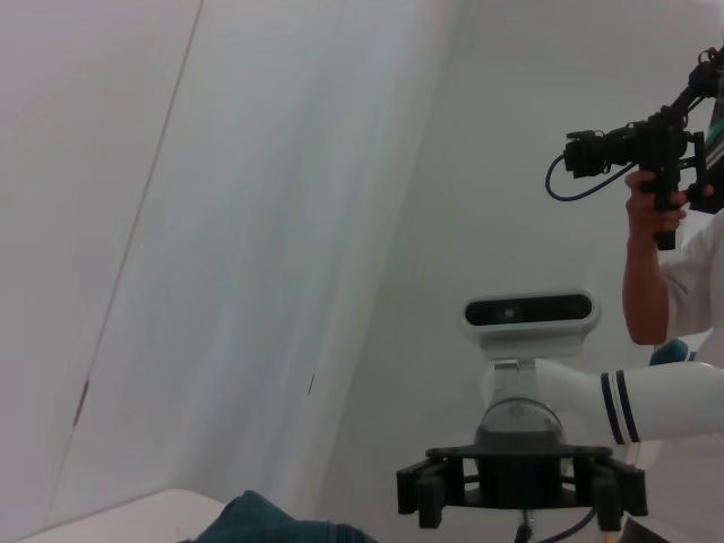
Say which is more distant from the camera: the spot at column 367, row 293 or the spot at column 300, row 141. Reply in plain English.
The spot at column 367, row 293 is further away.
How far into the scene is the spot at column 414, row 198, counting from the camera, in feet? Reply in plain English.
Roughly 5.8 feet from the viewpoint.
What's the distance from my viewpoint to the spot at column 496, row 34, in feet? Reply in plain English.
5.9 feet from the camera.
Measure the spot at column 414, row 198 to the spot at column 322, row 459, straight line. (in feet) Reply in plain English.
Estimated: 2.3 feet.
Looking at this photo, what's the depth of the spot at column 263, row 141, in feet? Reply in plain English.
2.9 feet.
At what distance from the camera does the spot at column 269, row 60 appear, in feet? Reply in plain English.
Around 2.8 feet.
